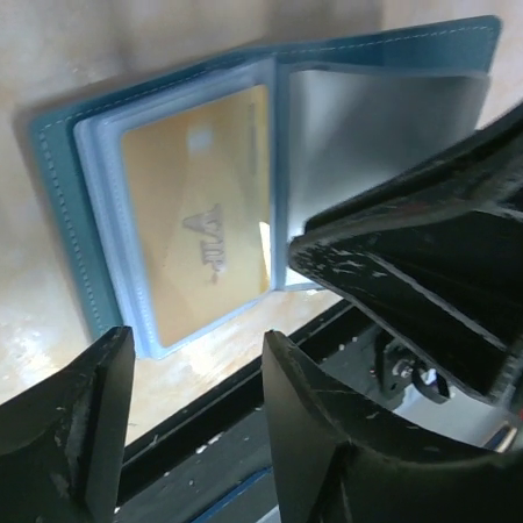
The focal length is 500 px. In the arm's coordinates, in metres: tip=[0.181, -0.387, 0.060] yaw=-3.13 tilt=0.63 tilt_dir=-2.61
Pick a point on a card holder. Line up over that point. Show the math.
Card holder: pixel (119, 142)
Spot straight below the gripper: (144, 293)
Offset right in the picture ≈ -0.005 m
Offset up in the picture ≈ 0.053 m
Picture right, in the arm's axes = (cos(yaw), sin(yaw)) = (cos(-3.13), sin(-3.13)) = (-1.000, -0.012)
Picture up, in the arm's axes = (-sin(yaw), cos(yaw)) = (0.012, -1.000)
Move = offset right · picture right + offset up · picture up = -0.005 · (-1.000, -0.012) + 0.053 · (0.012, -1.000) = (0.006, -0.053) m
Goal = tip + move = (0.181, -0.387) + (0.006, -0.053) = (0.187, -0.440) m
Distance to move = √(0.006² + (-0.053)²) = 0.053 m
Lined up before the move (within 0.02 m)? 0.053 ≥ 0.02, so no
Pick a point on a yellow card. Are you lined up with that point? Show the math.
Yellow card: pixel (194, 153)
Spot straight below the gripper: (144, 293)
Offset right in the picture ≈ 0.020 m
Offset up in the picture ≈ 0.045 m
Picture right, in the arm's axes = (cos(yaw), sin(yaw)) = (cos(-3.13), sin(-3.13)) = (-1.000, -0.012)
Picture up, in the arm's axes = (-sin(yaw), cos(yaw)) = (0.012, -1.000)
Move = offset right · picture right + offset up · picture up = 0.020 · (-1.000, -0.012) + 0.045 · (0.012, -1.000) = (-0.019, -0.045) m
Goal = tip + move = (0.181, -0.387) + (-0.019, -0.045) = (0.162, -0.432) m
Distance to move = √((-0.019)² + (-0.045)²) = 0.049 m
Lined up (within 0.02 m)? 0.049 ≥ 0.02, so no
